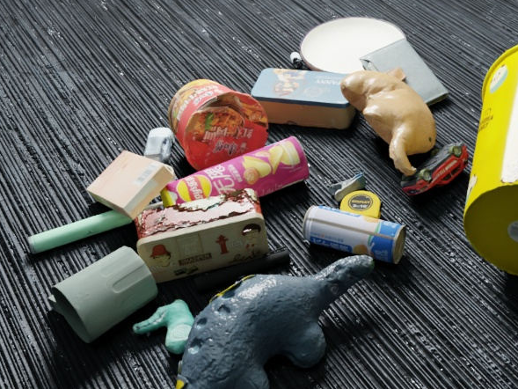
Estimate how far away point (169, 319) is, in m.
0.991
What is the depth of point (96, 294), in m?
0.994
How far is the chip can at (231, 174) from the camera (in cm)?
117.6
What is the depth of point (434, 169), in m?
1.159
